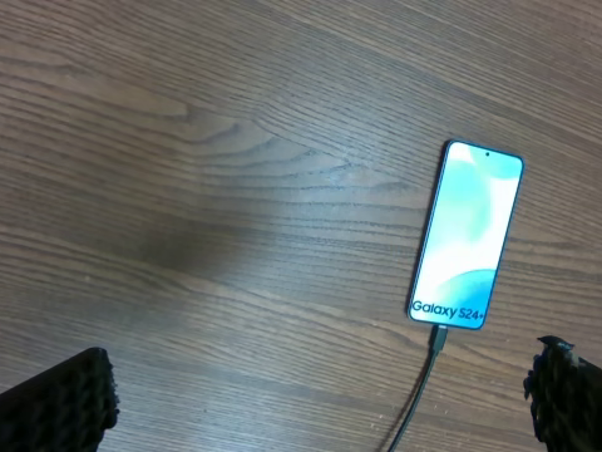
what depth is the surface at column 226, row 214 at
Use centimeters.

32.0

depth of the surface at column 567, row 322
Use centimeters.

38.6

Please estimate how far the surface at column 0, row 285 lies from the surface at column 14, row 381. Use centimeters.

7.4

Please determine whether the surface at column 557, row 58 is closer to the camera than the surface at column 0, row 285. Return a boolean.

false

